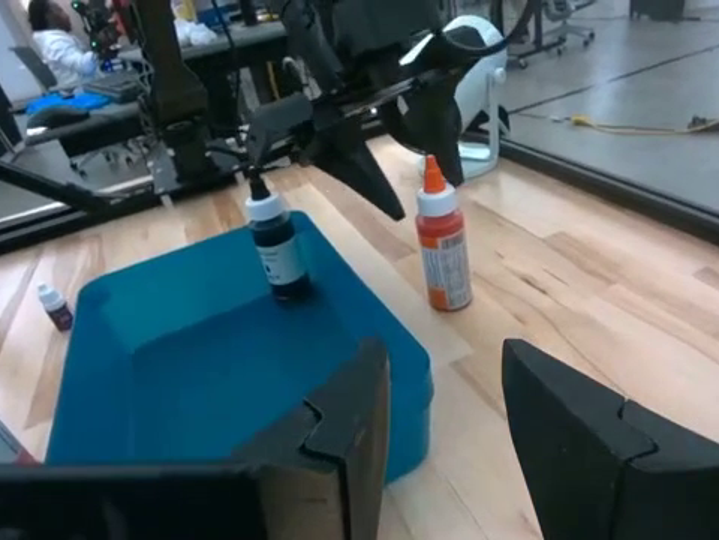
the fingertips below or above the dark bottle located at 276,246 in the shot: below
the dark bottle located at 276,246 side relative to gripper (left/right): left
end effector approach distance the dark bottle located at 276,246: 28.3 centimeters
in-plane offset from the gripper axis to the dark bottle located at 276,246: 11.2 centimeters left, 6.4 centimeters down
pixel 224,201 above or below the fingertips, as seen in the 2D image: above
